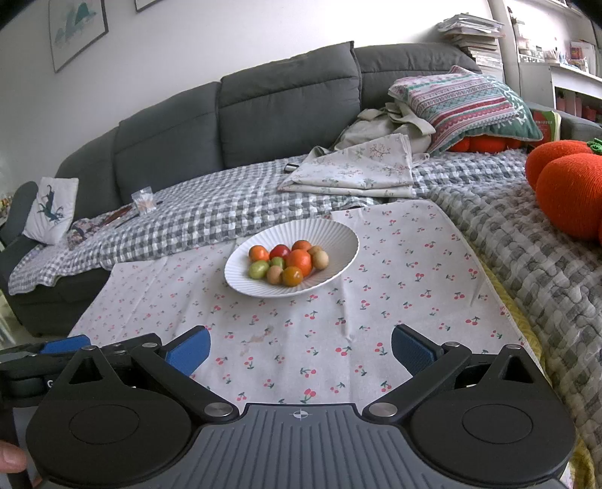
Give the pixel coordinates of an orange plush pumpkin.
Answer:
[568, 188]

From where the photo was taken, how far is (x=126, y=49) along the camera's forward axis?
1.008 metres

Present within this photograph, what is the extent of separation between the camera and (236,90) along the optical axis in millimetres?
978

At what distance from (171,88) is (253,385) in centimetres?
142.9

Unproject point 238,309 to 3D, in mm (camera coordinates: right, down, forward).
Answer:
(-94, 74, 406)

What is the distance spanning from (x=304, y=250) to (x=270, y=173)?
517mm

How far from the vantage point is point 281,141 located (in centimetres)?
96.6

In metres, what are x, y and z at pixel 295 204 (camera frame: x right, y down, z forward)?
(-0.013, -0.118, 0.589)

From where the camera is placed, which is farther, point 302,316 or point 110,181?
point 110,181

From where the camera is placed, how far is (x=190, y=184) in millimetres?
969

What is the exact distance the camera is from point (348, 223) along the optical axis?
52.0 cm

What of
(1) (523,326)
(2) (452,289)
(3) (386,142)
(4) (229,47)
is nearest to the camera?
(1) (523,326)

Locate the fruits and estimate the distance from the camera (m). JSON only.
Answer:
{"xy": [288, 263], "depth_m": 0.417}

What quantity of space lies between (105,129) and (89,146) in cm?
14.2

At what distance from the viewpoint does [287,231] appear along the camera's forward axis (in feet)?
1.664

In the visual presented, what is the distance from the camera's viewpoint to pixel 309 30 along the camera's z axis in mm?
955

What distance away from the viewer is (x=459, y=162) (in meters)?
0.565

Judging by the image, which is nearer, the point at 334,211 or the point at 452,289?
the point at 452,289

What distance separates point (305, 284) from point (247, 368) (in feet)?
0.442
